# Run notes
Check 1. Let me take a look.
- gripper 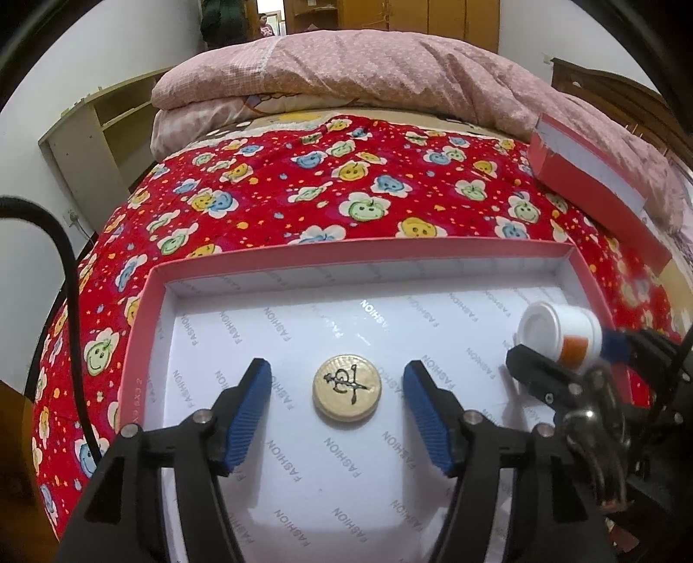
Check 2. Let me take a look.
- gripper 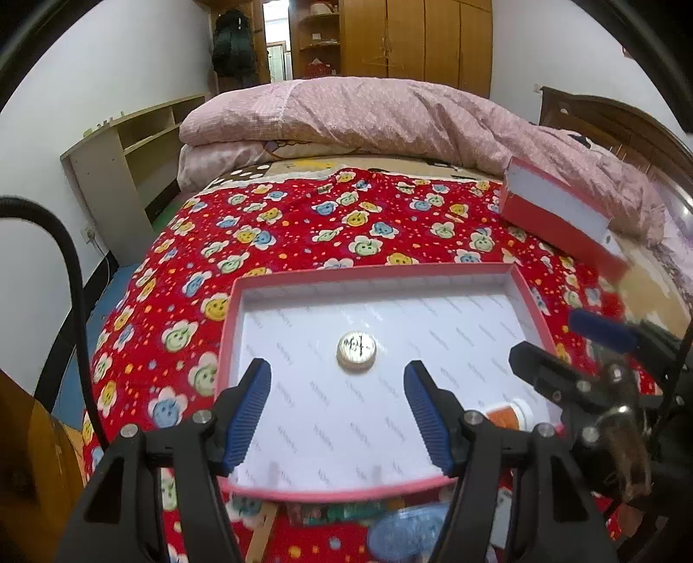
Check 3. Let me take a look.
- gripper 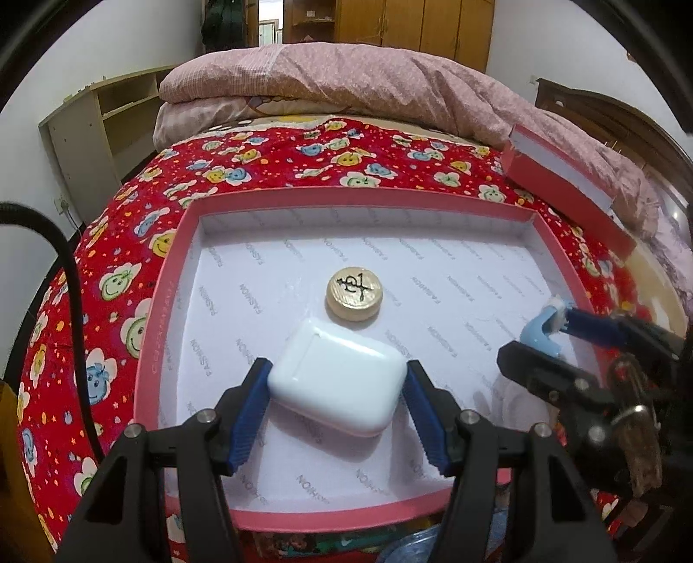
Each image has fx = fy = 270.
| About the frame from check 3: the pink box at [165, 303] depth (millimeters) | 117 |
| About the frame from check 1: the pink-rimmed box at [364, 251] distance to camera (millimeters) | 131 |
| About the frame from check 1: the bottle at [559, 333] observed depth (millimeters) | 92 |
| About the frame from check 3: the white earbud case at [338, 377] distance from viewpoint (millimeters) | 102 |
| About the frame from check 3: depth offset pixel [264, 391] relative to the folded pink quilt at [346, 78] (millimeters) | -360 |
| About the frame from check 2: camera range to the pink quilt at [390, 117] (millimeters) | 557 |
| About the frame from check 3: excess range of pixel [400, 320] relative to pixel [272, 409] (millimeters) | 32 |
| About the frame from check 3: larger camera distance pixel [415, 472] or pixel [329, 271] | pixel [329, 271] |
